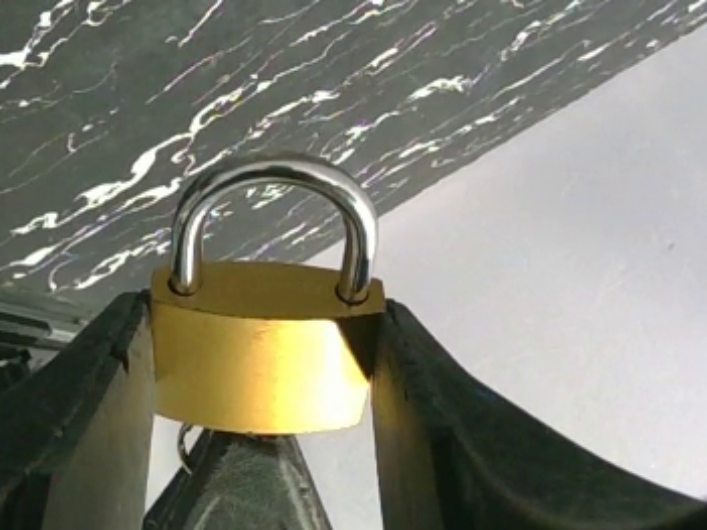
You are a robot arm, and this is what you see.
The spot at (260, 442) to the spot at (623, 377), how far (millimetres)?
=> Estimated: 675 millimetres.
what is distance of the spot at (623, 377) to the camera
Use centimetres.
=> Roughly 78.2 centimetres from the viewpoint.
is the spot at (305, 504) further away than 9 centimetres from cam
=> yep
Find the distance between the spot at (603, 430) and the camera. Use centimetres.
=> Its depth is about 77.8 centimetres.
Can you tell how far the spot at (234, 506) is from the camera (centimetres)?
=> Roughly 16.3 centimetres.
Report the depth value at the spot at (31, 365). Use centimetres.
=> Its depth is about 57.3 centimetres.
